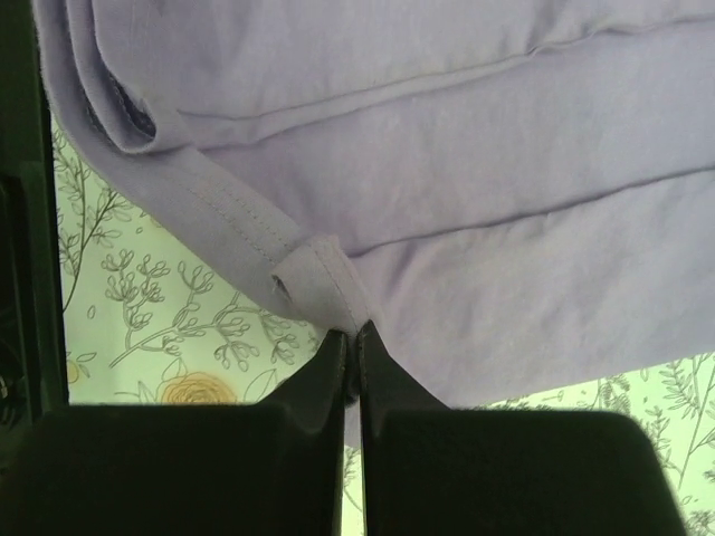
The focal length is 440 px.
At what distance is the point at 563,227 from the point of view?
19.9cm

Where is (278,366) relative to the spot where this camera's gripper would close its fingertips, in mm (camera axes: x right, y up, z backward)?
(-38, -27, -67)

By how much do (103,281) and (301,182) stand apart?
103mm

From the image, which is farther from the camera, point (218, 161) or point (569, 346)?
point (569, 346)

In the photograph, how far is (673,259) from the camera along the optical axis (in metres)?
0.206

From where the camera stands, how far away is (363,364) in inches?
4.07

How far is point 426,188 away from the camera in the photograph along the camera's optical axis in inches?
7.63

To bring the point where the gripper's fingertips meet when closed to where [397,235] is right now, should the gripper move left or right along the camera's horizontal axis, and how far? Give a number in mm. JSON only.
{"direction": "right", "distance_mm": 19}

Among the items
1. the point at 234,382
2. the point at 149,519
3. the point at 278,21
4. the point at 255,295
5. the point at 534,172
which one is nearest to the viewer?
the point at 149,519

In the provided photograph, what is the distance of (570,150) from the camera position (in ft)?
0.627

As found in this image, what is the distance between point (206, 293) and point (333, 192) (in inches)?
2.97

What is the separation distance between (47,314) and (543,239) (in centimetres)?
23.4

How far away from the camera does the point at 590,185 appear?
0.644 ft

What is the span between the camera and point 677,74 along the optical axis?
18.3 centimetres

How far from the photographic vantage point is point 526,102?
0.185 metres

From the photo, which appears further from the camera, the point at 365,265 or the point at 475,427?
the point at 365,265

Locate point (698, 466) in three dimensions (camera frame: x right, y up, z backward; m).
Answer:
(0.191, -0.108, -0.243)

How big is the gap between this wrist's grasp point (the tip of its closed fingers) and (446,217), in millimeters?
78

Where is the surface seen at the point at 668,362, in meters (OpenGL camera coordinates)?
(0.160, -0.046, -0.223)

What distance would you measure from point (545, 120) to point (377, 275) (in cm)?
9.9

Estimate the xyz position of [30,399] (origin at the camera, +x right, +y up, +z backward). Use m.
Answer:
(-0.162, -0.062, -0.214)

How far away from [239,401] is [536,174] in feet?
0.585

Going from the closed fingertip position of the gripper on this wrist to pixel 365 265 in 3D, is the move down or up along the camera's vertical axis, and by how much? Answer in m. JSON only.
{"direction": "up", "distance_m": 0.023}

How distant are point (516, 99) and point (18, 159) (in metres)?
0.213

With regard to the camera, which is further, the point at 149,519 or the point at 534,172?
the point at 534,172

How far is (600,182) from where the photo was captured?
19.6 cm

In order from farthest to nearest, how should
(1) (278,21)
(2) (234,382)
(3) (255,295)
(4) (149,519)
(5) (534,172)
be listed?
(2) (234,382) → (5) (534,172) → (1) (278,21) → (3) (255,295) → (4) (149,519)
